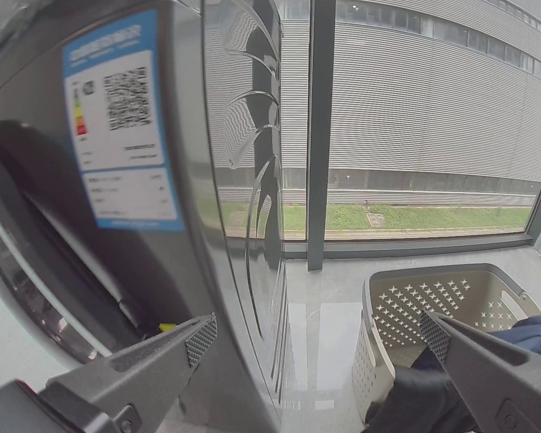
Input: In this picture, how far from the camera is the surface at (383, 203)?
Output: ~0.922 metres.
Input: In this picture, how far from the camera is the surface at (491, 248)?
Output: ~0.855 metres.
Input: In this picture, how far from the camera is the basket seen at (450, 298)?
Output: ~0.427 metres.
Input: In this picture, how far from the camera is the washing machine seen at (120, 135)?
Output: ~0.099 metres.
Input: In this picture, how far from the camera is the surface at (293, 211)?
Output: ~0.968 metres.
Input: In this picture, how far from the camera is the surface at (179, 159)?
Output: ~0.104 metres.
